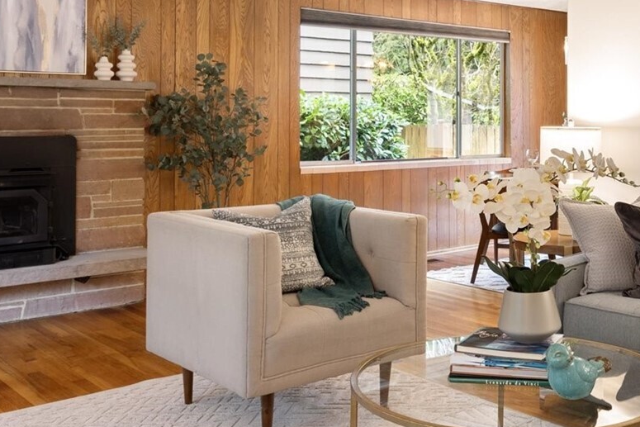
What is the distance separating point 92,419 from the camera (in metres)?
3.61

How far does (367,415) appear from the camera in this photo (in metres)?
3.46

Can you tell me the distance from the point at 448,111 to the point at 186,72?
108 inches

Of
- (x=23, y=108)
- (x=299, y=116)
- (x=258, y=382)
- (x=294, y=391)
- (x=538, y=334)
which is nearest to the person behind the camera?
(x=538, y=334)

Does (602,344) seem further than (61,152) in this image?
No

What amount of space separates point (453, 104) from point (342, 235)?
4464mm

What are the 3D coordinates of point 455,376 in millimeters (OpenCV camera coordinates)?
(402, 482, 2401)

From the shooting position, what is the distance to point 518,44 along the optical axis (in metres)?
8.17

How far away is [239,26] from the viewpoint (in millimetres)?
6458

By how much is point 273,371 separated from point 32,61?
3.31 meters

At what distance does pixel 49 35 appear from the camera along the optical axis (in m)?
5.65

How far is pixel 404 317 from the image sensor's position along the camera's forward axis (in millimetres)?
3556

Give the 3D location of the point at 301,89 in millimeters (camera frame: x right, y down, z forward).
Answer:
(-134, -1021, 6920)

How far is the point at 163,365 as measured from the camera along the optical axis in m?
4.43

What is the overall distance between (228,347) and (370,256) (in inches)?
32.3

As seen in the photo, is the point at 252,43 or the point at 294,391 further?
the point at 252,43

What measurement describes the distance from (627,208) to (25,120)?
387 centimetres

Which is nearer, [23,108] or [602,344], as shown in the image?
[602,344]

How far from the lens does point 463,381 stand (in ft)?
7.81

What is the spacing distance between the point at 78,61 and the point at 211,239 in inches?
116

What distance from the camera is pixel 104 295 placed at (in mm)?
5872

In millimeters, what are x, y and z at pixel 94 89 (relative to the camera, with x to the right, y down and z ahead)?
(-1446, -816, 5776)

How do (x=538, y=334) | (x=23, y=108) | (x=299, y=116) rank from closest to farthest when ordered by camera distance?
(x=538, y=334) → (x=23, y=108) → (x=299, y=116)
